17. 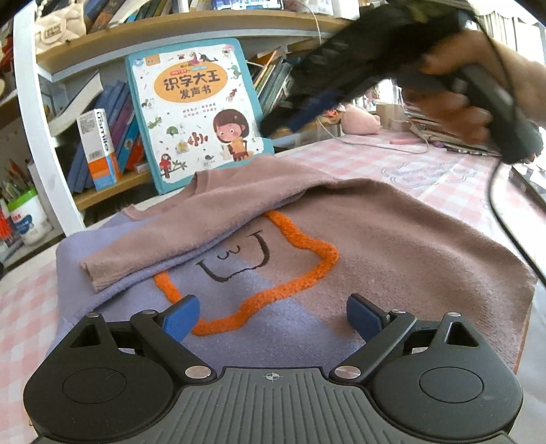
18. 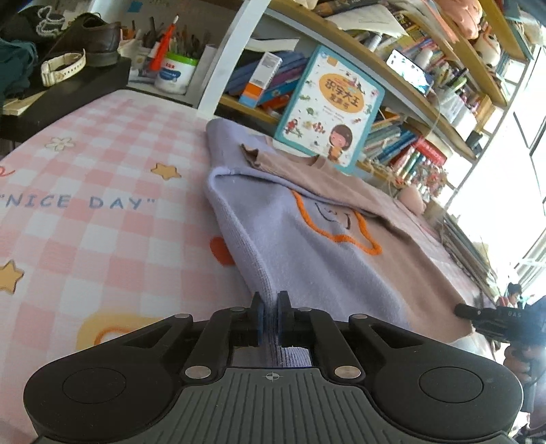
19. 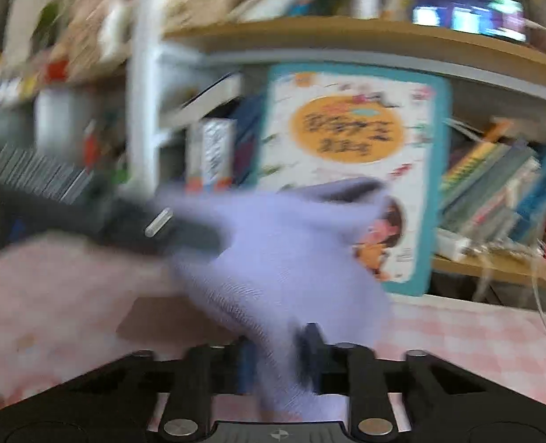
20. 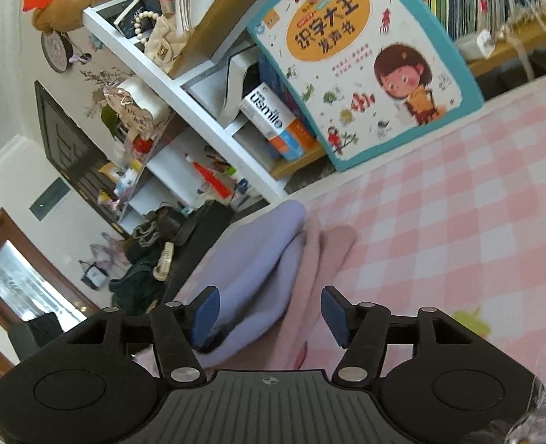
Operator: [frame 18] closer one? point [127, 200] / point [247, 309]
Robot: Going with point [247, 309].
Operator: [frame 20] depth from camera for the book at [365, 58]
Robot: Depth: 30.8 centimeters.
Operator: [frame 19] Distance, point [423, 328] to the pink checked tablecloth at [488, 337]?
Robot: Just about 7.5 centimeters.
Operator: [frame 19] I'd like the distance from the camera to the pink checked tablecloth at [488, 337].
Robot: Estimated at 27.4 centimeters.
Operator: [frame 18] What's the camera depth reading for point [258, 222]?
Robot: I'd estimate 23.5 centimeters.
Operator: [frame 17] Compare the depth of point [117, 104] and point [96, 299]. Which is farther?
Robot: point [117, 104]
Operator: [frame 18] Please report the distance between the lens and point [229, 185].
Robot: Its depth is about 27.2 centimeters.
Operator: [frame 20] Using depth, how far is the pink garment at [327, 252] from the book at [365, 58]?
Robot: I get 25.1 centimeters.
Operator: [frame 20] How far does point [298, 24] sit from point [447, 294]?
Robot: It comes to 38.1 centimeters.
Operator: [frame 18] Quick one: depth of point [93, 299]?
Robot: About 12.2 centimeters from the camera.
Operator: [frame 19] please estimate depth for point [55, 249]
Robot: 46.0 centimeters or so.
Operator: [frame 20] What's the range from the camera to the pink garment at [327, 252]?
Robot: I'd estimate 26.9 centimeters.
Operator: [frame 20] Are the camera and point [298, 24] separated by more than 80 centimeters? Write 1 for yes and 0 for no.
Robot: 0
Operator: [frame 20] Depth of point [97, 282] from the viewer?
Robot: 222.2 centimeters.
